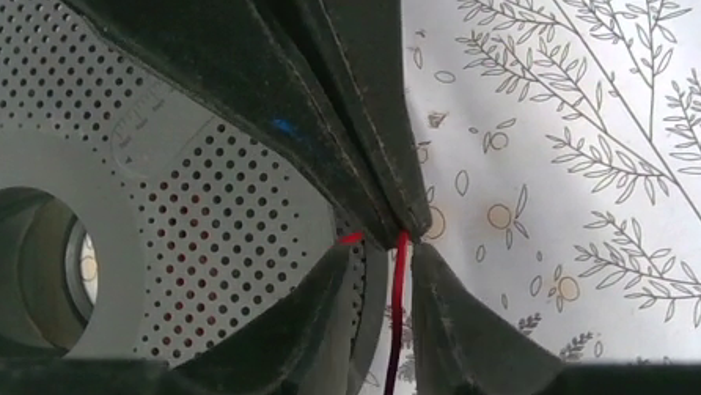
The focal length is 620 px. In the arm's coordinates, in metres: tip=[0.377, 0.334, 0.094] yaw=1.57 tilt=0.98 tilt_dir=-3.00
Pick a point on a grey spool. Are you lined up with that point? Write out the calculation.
Grey spool: at (7, 95)
Going straight down, the gripper lands at: (425, 249)
Error right in the image: about -0.116 m
Error up in the image: about 0.046 m
Image right, in the arm's axes = (cos(yaw), sin(yaw)) = (cos(1.57), sin(1.57)) = (0.001, 1.000)
Image up, in the arm's axes = (-sin(yaw), cos(yaw)) = (-1.000, 0.001)
Move = error right * image right + error up * image up = -0.116 * (0.001, 1.000) + 0.046 * (-1.000, 0.001) = (-0.046, -0.116) m
Target = tip + move = (0.377, 0.334) + (-0.046, -0.116) = (0.331, 0.218) m
Length of the move = sqrt((-0.046)^2 + (-0.116)^2) = 0.125 m
Lined up (within 0.02 m)? 0.125 >= 0.02, so no
